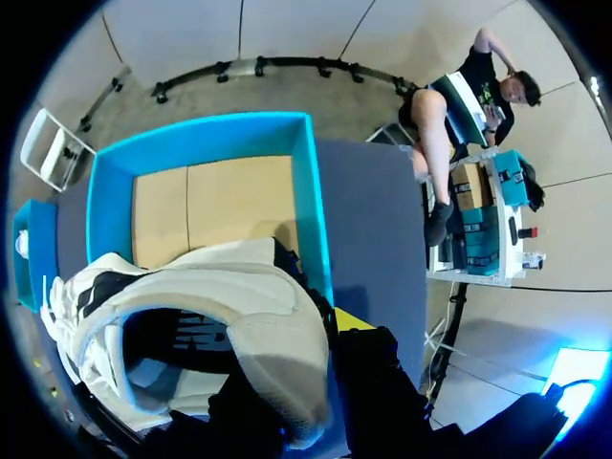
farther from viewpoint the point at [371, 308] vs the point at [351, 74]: The point at [351, 74]
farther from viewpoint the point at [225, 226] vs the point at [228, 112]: The point at [228, 112]
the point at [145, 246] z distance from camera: 29 centimetres
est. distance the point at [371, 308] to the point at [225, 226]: 35 centimetres
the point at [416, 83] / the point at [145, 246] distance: 240 centimetres
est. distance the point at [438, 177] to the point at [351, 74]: 140 centimetres
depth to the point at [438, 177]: 72 centimetres
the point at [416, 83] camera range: 147 centimetres
